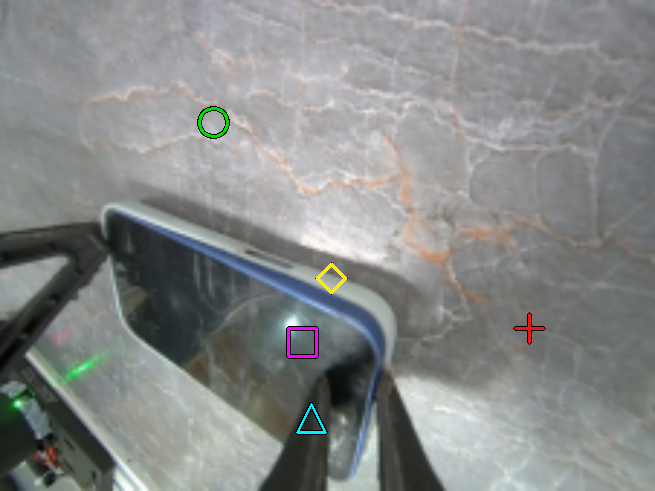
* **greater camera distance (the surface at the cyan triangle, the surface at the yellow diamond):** The surface at the yellow diamond
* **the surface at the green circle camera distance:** 11.2 centimeters
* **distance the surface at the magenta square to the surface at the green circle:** 8.6 centimeters
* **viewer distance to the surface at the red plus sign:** 7.8 centimeters
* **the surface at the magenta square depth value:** 9.8 centimeters
